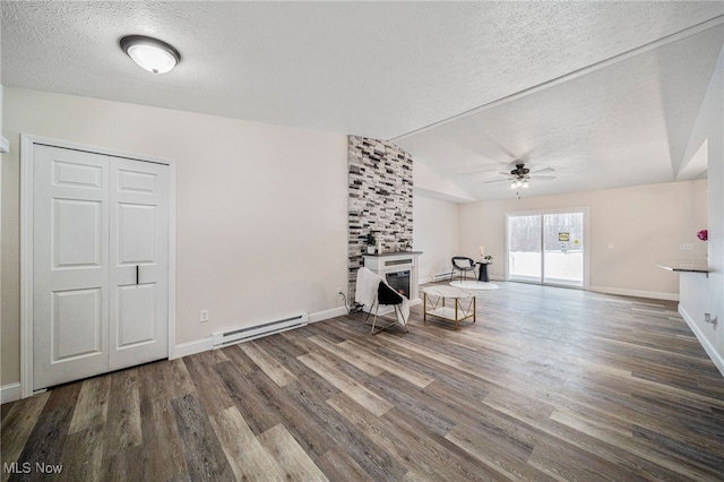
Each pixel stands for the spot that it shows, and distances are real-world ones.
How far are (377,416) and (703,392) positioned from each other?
275cm

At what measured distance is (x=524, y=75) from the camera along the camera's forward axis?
2.59 meters

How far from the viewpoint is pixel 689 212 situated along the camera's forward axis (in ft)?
17.0

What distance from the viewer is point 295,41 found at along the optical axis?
198 cm

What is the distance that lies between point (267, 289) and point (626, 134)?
581 centimetres

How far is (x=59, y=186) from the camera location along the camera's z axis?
2.32m

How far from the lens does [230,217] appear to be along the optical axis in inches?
126

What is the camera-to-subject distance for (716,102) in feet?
8.34

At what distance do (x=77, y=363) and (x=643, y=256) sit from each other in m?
9.42

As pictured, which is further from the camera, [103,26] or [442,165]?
[442,165]

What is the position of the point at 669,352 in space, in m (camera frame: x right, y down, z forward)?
(3.44, 1.25, 2.88)

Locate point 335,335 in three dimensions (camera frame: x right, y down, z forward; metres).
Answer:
(-0.36, 1.29, 3.50)

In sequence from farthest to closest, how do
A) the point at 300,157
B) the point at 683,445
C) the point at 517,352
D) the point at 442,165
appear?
the point at 442,165
the point at 300,157
the point at 517,352
the point at 683,445

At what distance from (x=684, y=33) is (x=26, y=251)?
5.81 metres

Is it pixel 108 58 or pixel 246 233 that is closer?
pixel 108 58

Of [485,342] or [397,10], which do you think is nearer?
[397,10]

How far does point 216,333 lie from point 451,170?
5.66 metres

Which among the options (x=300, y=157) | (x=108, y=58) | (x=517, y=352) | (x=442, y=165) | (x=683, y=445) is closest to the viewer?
(x=683, y=445)

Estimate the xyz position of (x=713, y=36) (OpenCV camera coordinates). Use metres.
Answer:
(3.03, -1.76, 2.21)

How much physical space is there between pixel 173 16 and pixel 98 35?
60 centimetres

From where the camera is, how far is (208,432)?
1777 mm

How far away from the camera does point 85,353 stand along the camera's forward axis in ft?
8.00

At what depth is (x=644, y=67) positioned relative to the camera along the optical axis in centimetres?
267
